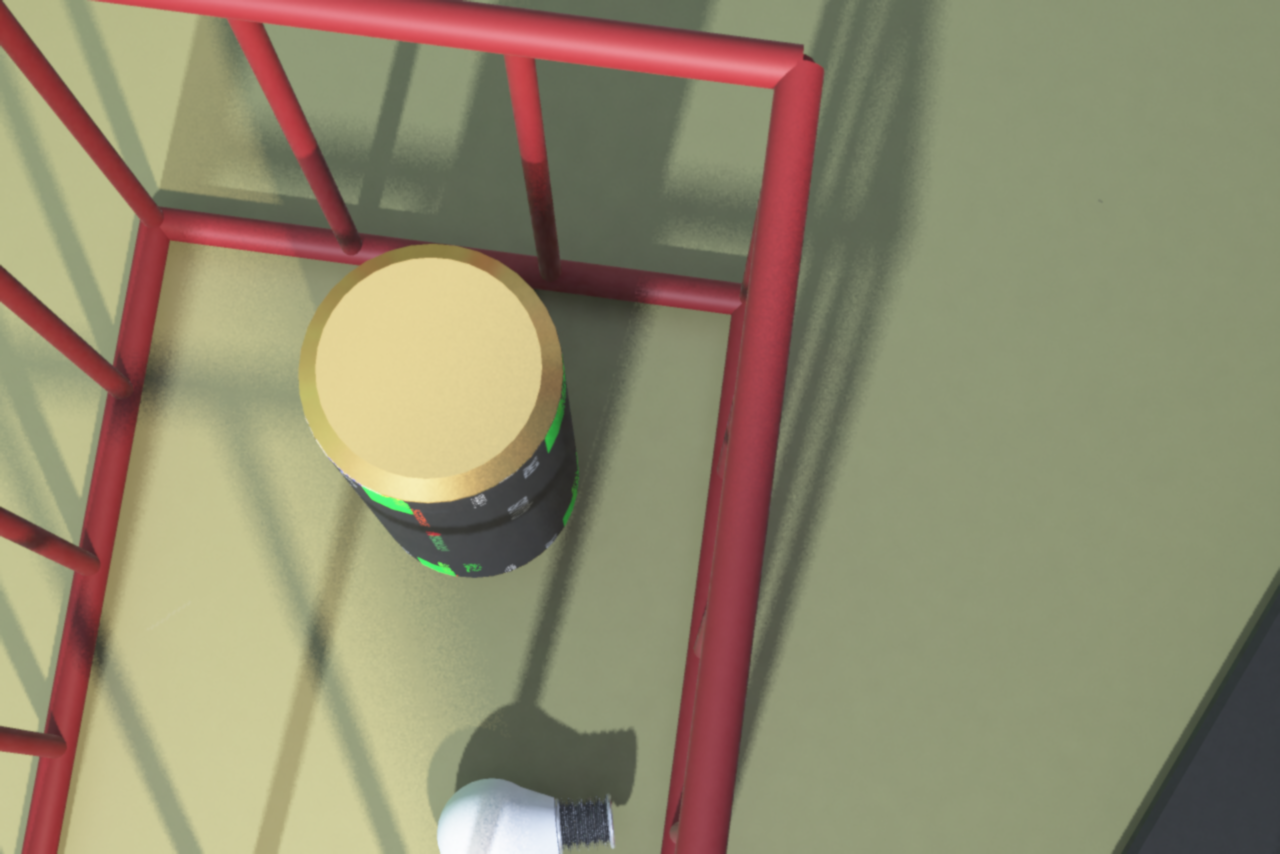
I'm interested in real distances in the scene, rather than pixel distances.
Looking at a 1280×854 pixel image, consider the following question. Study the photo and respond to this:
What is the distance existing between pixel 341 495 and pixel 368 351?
136mm

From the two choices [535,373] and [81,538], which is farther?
[81,538]

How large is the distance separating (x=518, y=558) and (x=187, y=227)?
12.5cm

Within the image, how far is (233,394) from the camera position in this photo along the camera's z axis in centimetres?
55.5

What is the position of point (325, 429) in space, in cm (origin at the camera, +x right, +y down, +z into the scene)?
(-6.2, 0.0, 41.8)

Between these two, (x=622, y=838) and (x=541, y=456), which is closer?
(x=541, y=456)

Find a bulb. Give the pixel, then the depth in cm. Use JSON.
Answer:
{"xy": [519, 821], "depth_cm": 51.1}

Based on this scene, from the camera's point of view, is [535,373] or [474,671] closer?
[535,373]

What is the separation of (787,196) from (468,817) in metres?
0.202

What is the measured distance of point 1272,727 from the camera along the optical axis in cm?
53.0

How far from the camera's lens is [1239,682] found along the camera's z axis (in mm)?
532

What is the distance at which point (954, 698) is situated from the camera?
54.1 centimetres

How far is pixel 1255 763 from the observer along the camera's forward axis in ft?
1.732

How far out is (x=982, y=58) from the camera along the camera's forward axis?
57.3cm

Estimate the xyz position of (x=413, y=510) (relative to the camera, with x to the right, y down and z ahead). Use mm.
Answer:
(-46, 17, 431)

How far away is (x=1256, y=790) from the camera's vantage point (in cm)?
52.7

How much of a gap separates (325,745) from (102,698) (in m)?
0.059

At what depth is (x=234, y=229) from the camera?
0.553 m
